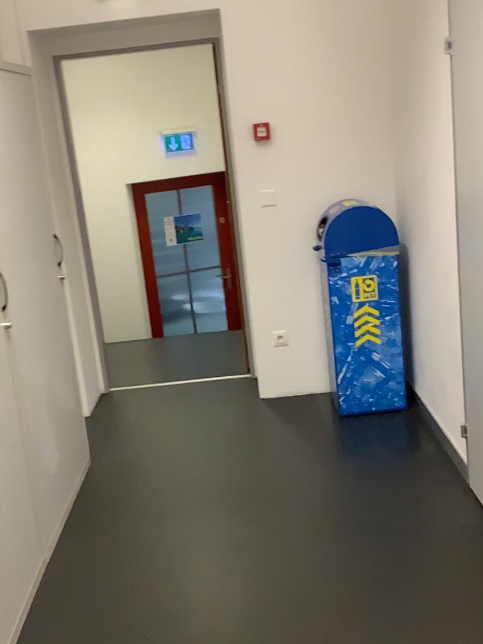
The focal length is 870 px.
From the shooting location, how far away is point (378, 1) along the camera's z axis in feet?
14.9

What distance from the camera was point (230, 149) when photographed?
15.5 feet

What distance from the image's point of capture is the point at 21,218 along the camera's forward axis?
3.73m

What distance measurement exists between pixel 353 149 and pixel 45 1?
5.82 feet

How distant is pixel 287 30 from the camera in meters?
4.57

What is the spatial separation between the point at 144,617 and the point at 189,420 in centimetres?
193

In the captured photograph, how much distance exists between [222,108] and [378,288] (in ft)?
4.19

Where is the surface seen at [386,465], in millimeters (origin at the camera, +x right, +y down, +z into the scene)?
(656, 649, 3948)

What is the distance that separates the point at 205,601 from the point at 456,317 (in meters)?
1.41

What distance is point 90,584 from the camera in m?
3.09

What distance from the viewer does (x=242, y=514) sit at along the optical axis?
3542mm

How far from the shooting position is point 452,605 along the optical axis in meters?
2.75

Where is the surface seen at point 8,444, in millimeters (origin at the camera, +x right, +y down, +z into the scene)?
(-810, 428, 3016)

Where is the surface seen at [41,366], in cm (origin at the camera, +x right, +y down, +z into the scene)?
(-85, 19, 368)

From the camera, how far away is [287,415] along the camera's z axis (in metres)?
4.68

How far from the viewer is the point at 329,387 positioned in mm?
4968
